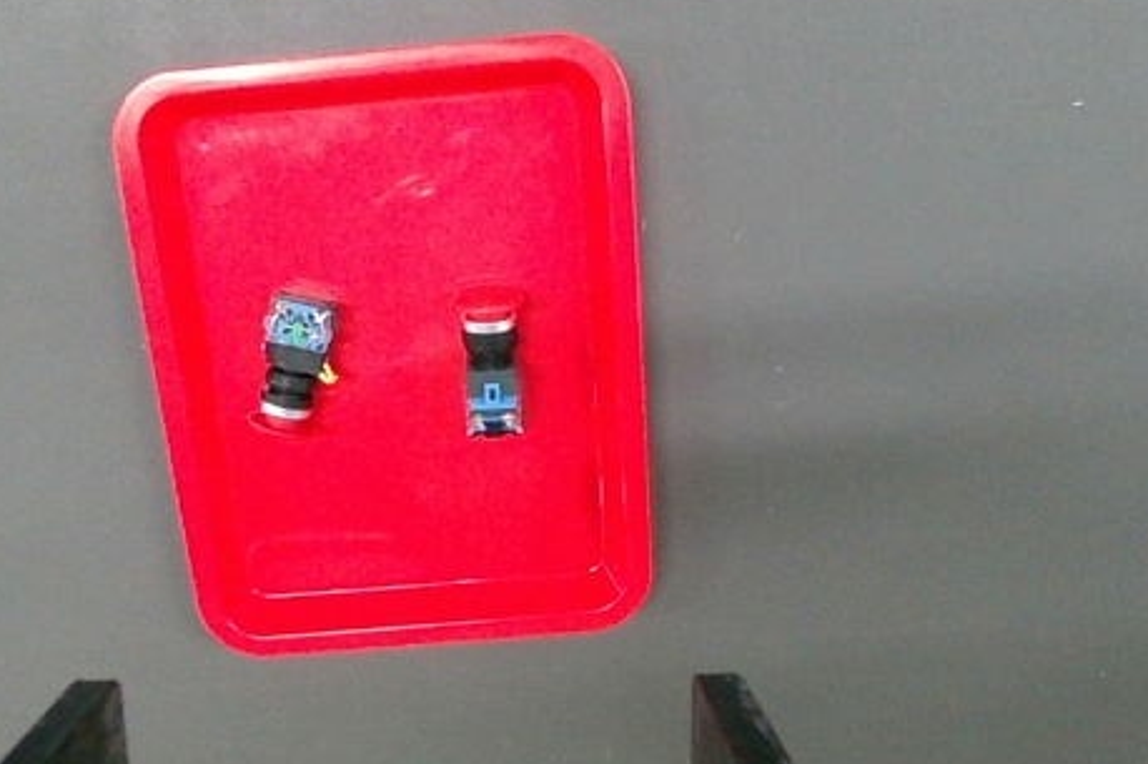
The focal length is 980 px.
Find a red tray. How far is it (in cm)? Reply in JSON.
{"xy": [392, 181], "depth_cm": 53.0}
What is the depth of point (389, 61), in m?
0.50
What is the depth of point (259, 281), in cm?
54.6
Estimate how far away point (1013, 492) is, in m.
0.57
